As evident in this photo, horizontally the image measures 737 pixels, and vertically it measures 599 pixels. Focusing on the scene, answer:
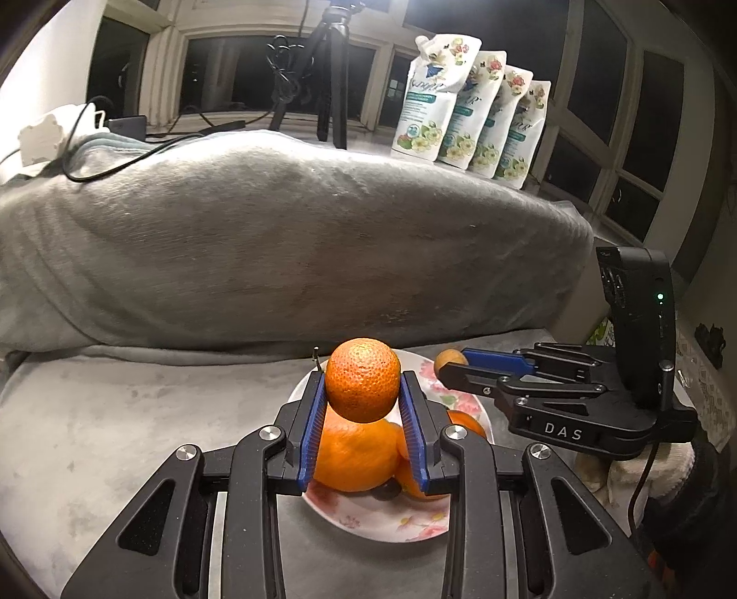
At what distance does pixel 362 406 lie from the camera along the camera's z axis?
0.342ft

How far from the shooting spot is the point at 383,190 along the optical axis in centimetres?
20.6

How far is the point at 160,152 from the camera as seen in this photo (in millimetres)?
152

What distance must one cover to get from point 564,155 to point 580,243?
1.285 meters

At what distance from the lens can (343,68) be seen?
8.63 inches

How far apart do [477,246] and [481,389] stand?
16.5cm

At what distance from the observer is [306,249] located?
0.208 metres

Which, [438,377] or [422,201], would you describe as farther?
[422,201]

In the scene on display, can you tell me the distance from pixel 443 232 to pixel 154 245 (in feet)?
0.803

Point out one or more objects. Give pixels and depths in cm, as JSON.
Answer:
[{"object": "floral plate", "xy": [369, 523], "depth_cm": 15.0}, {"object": "big orange", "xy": [357, 454], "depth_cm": 14.6}, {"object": "small mandarin", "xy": [362, 379], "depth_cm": 10.5}]

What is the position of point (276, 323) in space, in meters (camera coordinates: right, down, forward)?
(-0.077, 0.015, 0.245)

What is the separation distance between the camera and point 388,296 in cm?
26.8

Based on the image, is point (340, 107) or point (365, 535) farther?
point (340, 107)

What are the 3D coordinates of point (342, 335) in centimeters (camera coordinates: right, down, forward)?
(-2.0, 3.0, 28.2)

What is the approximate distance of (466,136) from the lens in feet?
1.197

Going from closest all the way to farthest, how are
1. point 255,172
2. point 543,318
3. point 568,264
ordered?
point 255,172
point 568,264
point 543,318

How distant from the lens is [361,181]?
7.81 inches

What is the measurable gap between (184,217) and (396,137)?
0.353m
